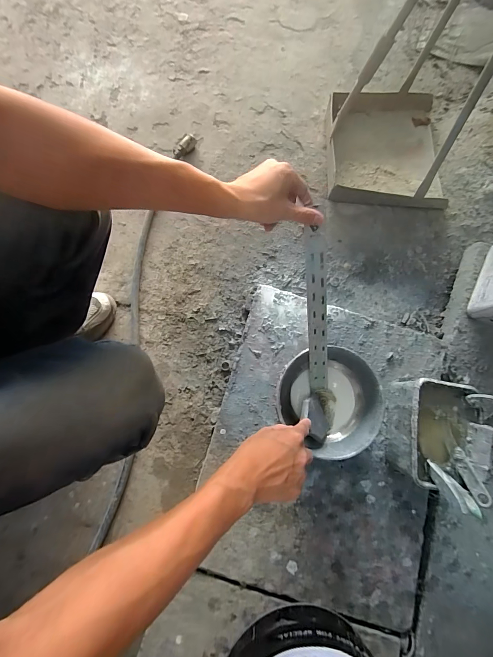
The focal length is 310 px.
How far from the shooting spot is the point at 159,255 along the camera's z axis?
2.298ft

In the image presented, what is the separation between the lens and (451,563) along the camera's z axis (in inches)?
21.09

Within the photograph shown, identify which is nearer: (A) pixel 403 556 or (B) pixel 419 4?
(A) pixel 403 556

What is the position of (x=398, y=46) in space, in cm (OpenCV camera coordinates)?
(40.2, -74.8, 73.3)

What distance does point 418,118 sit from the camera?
68.6 centimetres

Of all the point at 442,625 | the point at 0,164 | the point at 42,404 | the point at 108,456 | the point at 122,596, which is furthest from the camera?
the point at 442,625

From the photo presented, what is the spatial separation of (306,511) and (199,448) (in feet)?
0.724

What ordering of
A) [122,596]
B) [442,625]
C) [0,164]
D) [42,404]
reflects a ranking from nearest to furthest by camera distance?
[0,164] < [122,596] < [42,404] < [442,625]

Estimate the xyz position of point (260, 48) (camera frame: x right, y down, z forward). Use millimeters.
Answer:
(37, -735, 751)

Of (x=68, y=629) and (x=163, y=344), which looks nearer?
(x=68, y=629)

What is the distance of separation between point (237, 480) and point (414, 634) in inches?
17.72

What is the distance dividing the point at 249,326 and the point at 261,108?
55.9cm

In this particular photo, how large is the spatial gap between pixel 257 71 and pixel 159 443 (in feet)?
2.968

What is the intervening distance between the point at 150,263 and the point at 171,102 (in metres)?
0.420

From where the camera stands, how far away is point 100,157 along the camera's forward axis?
0.272 m

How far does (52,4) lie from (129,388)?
1042mm

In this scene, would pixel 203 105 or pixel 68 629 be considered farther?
pixel 203 105

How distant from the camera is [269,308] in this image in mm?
604

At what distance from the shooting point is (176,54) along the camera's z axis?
2.413 ft

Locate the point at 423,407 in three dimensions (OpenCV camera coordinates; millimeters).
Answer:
(279, 120, 482)

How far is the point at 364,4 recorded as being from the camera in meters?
0.771

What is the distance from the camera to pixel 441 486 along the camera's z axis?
44.0 cm

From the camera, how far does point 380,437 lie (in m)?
0.560
